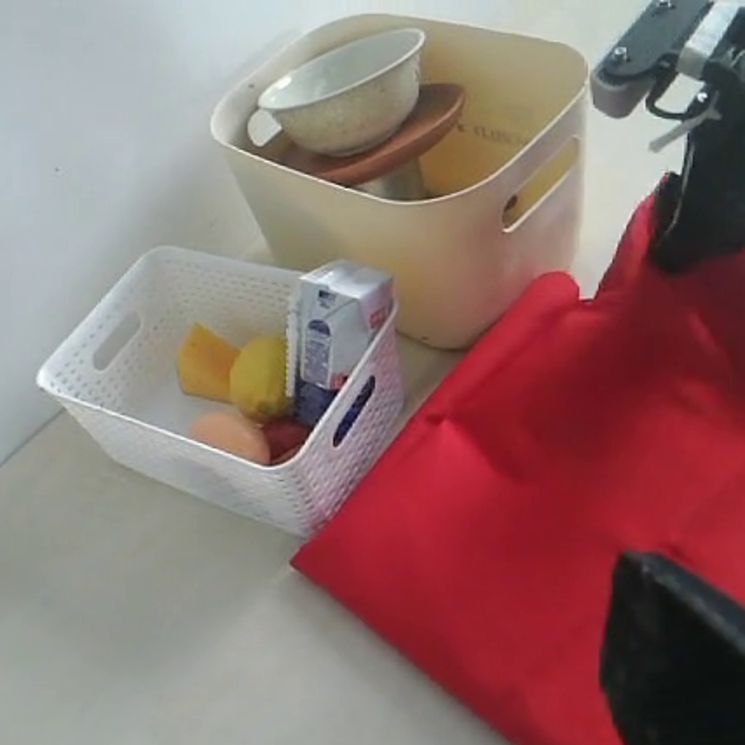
Operator: From the camera, how far is the cloth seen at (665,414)? Give it in centimeters.
Robot: The cloth sits about 50.9 cm away.
Operator: lateral delta fingertips to the cloth
Give it in centimeters.
Robot: 22.0 cm to the right to line up with the cloth.
